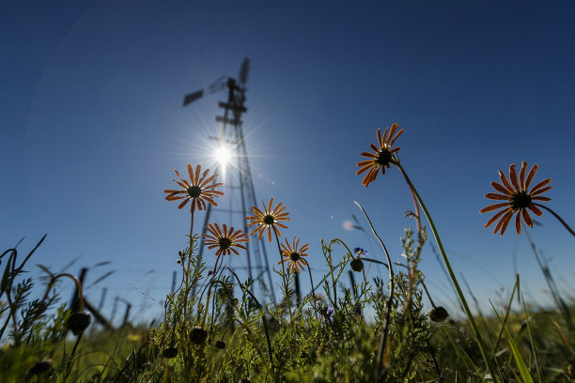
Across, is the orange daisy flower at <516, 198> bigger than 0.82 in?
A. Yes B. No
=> A
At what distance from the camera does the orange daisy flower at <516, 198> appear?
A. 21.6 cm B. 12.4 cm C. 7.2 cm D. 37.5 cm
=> A
